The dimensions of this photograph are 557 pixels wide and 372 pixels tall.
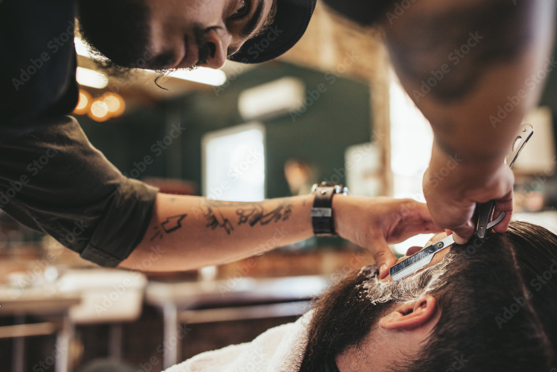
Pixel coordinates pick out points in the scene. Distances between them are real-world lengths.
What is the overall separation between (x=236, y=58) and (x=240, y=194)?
18.6 ft

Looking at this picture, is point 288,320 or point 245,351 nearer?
point 245,351

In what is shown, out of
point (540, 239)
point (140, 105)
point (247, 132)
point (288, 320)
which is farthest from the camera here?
point (140, 105)

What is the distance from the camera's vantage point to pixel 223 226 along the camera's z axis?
123 centimetres

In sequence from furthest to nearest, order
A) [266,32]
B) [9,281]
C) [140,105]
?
[140,105]
[9,281]
[266,32]

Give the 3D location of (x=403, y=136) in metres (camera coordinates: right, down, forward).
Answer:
(1.80, -0.72, 6.20)

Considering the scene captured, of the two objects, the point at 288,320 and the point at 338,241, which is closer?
the point at 288,320

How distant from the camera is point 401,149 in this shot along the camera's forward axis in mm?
6176

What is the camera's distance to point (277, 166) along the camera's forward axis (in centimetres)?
610

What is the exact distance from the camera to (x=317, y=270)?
5.28 meters

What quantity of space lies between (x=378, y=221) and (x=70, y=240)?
2.58 feet

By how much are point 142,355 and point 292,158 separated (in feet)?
11.3

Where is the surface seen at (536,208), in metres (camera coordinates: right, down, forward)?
(2.86, 0.25, 4.76)

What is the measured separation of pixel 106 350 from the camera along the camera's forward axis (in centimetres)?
303

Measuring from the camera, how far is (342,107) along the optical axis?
589 centimetres

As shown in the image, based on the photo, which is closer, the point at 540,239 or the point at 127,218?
the point at 540,239

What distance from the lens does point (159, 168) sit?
7985 mm

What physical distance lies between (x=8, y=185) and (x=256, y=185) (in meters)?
5.43

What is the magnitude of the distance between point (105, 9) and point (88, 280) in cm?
250

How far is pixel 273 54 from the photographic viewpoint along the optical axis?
113 centimetres

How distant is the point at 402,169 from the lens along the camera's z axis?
19.9 feet

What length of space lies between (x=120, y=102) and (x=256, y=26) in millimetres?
5317

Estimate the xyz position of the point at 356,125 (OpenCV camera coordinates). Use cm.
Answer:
(106, -82, 586)
